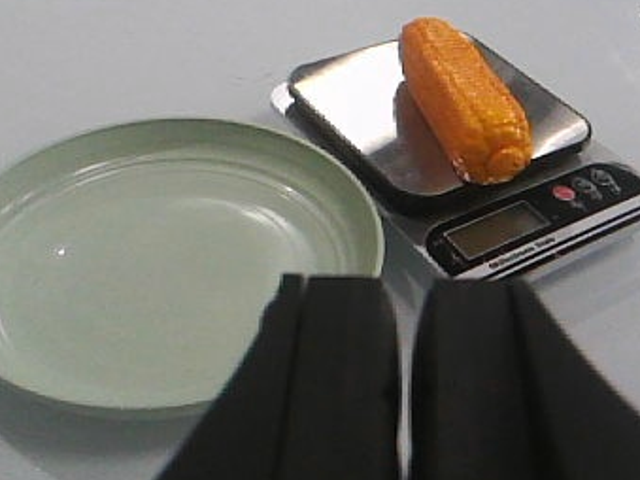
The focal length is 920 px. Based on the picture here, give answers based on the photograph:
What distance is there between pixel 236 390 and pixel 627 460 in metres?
0.036

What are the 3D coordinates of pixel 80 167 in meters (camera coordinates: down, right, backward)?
(-0.039, -0.125, -0.498)

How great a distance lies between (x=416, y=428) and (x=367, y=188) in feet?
1.286

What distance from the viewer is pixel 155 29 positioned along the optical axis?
25.65 inches

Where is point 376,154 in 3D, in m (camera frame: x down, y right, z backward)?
(-0.045, 0.029, -0.482)

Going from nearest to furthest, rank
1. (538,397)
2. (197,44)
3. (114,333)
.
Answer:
(538,397) → (114,333) → (197,44)

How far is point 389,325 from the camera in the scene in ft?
0.334

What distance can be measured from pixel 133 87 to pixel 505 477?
21.24 inches

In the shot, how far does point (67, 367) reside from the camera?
412 millimetres

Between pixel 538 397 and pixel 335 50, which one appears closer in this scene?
pixel 538 397

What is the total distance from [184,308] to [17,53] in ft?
0.892

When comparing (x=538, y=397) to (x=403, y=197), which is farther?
(x=403, y=197)

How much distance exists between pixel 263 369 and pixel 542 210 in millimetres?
401

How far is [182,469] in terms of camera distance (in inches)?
3.18

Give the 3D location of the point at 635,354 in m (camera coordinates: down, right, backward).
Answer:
(0.054, 0.149, -0.437)

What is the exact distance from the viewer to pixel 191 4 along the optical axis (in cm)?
68.0

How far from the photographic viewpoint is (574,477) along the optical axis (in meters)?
0.074

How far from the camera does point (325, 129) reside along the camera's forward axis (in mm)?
503

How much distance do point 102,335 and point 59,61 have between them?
257 mm

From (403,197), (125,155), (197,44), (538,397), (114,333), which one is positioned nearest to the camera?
(538,397)

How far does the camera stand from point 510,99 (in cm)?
46.0

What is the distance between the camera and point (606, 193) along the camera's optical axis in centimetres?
48.8

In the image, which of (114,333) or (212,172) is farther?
(212,172)
